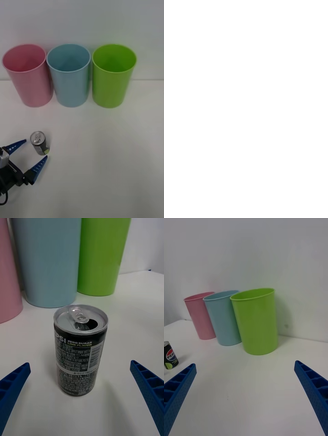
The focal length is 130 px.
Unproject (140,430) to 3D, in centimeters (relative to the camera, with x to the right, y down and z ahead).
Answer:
(6.2, 10.8, 13.9)

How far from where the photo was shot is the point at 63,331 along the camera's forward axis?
11.1cm

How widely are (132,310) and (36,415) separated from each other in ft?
1.070

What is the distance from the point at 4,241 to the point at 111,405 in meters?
0.312

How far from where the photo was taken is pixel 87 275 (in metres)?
0.405

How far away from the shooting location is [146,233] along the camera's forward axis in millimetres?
647

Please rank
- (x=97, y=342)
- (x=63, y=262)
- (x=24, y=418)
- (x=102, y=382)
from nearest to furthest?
(x=97, y=342)
(x=24, y=418)
(x=102, y=382)
(x=63, y=262)

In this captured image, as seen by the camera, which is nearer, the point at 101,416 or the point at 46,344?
the point at 101,416

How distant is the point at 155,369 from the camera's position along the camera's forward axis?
0.206m

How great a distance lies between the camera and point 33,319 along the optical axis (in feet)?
1.011

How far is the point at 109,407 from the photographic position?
15.6 cm

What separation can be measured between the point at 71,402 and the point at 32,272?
10.90 inches

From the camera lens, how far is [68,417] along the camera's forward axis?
14.5 cm

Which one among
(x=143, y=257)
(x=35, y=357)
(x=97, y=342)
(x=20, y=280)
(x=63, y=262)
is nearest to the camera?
(x=97, y=342)

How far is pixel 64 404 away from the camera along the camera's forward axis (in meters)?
0.157

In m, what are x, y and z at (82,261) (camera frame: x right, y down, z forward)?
(0.003, -0.193, 0.386)

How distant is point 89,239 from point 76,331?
1.106 ft

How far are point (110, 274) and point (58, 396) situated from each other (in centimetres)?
36.4

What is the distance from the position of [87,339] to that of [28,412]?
4.42 inches

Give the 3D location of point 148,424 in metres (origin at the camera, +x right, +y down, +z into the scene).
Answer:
(0.073, 0.105, 0.144)

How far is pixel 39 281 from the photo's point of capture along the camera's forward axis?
31.3cm

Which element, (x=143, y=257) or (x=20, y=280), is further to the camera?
(x=143, y=257)

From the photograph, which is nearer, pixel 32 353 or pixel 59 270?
pixel 32 353
